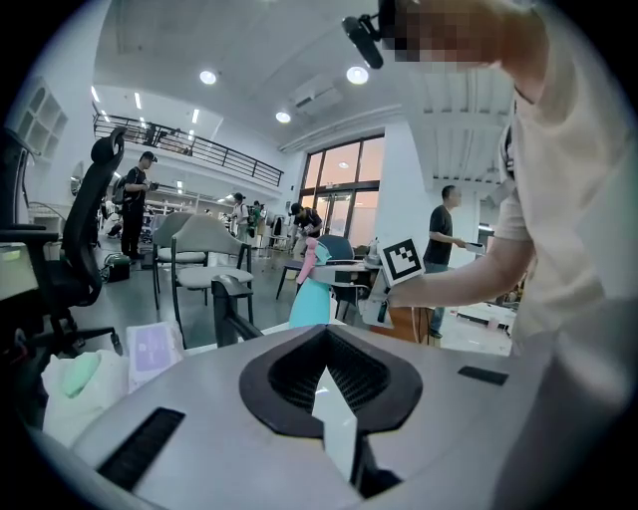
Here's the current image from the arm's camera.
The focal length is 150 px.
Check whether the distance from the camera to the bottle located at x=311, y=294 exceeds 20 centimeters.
Yes

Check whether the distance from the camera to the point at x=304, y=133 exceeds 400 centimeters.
Yes

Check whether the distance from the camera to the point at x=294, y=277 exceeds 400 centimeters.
No

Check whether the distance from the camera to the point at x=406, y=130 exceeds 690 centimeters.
No

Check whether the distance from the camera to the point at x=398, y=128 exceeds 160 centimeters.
Yes

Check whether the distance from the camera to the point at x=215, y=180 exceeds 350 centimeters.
Yes

